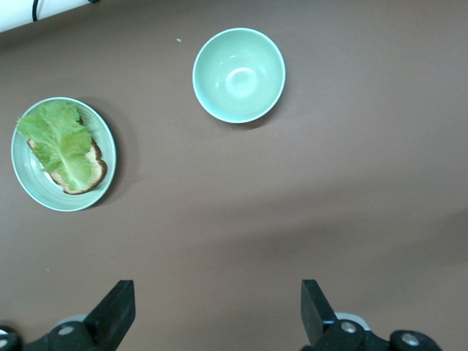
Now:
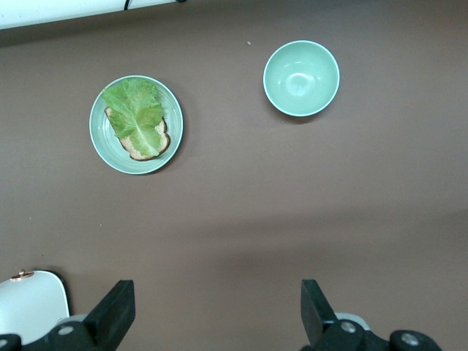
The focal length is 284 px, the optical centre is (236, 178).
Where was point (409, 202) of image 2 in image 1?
[394, 206]
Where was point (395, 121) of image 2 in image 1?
[366, 110]
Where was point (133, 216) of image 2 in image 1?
[81, 257]
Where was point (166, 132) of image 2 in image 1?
[100, 159]
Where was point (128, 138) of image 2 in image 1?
[56, 172]
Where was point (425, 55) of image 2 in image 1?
[392, 24]
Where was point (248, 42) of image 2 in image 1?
[178, 39]
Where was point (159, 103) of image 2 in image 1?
[83, 127]
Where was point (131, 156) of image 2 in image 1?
[65, 191]
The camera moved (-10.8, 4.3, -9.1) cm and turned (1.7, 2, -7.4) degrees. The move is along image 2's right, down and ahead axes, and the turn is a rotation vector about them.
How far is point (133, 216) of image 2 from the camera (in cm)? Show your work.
Match in image 1: (81, 257)
Lens distortion: small
With the camera's turn undone = (81, 257) rotated by (-1.7, -2, 7.4) degrees = (57, 246)
Disparity in x = 57 - 133 = -76 px
Pixels from centre = 57 - 236 = -179 px
Depth = (focal length × move right - pixels from centre × move ahead) / disparity = (284 × (-10.8) - (-179) × (-9.1)) / (-76) = (-3067.2 - 1628.9) / (-76) = -4696.1 / (-76) = 61.8 cm
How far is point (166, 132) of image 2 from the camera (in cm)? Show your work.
Match in image 1: (100, 159)
Lens distortion: small
With the camera's turn undone = (100, 159) rotated by (-1.7, -2, 7.4) degrees = (91, 149)
Disparity in x = 91 - 166 = -75 px
Pixels from centre = 91 - 236 = -145 px
Depth = (focal length × move right - pixels from centre × move ahead) / disparity = (284 × (-10.8) - (-145) × (-9.1)) / (-75) = (-3067.2 - 1319.5) / (-75) = -4386.7 / (-75) = 58.5 cm
